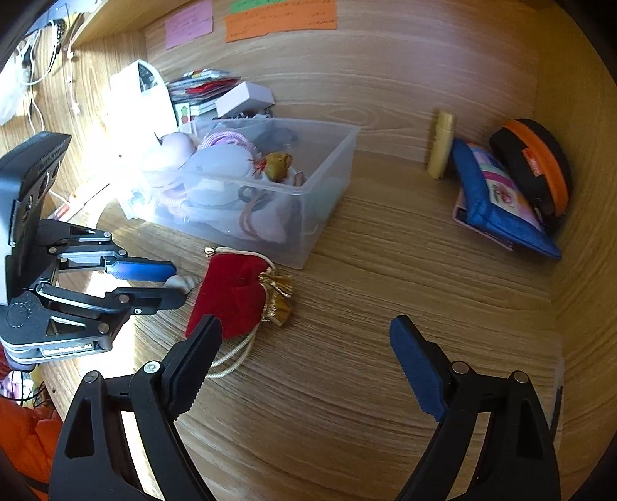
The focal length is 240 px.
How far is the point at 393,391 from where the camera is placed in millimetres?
116

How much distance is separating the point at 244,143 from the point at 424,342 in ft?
0.806

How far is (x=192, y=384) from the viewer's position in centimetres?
7.0

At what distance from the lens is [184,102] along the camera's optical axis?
0.300m

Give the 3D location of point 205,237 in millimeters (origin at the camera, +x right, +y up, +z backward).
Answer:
(-93, 18, -209)

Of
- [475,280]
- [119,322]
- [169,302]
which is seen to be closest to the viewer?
[119,322]

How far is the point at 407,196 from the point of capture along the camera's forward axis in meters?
0.260

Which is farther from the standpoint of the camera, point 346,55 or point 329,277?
point 346,55

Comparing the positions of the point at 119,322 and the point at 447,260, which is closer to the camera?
the point at 119,322

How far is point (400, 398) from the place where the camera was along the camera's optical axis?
4.44 inches

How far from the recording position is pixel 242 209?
160 millimetres

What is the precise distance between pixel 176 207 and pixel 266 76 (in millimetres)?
304

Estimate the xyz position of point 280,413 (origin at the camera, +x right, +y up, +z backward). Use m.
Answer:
(-0.014, -0.087, -0.111)

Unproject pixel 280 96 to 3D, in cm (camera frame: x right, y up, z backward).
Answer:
(-4.2, 27.8, -34.5)

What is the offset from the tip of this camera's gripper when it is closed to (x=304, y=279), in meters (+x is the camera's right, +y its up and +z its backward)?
(-0.001, 0.019, -0.050)

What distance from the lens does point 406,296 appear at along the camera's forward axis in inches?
6.44

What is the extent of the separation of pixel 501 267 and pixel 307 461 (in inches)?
9.15

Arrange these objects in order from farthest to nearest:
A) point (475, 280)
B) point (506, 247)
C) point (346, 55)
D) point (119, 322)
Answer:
point (346, 55) > point (506, 247) > point (475, 280) > point (119, 322)

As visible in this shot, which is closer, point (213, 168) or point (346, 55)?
point (213, 168)

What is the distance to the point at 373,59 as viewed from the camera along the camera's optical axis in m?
0.250

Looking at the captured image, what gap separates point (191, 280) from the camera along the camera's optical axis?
6.82 inches

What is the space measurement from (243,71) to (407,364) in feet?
1.568

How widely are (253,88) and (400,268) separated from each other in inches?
13.36

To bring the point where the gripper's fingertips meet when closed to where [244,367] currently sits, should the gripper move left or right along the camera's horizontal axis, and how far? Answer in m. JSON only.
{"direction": "left", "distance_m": 0.038}

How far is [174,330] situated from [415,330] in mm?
152

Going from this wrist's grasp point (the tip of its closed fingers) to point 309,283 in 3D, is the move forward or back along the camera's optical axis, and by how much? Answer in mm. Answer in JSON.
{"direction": "forward", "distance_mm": 47}

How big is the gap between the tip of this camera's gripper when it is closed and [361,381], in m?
0.048
